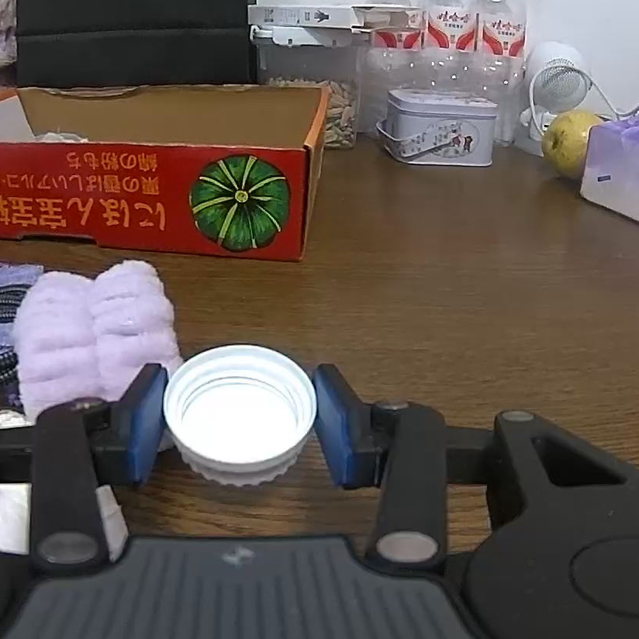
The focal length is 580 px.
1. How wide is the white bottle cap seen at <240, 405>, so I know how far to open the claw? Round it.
About 3 centimetres, judging by the image.
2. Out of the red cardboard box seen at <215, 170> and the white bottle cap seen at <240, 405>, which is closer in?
The white bottle cap is nearer.
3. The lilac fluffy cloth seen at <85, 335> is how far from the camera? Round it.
About 19 centimetres from the camera.
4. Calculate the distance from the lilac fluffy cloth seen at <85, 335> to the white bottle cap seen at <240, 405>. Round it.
Somewhere around 8 centimetres.
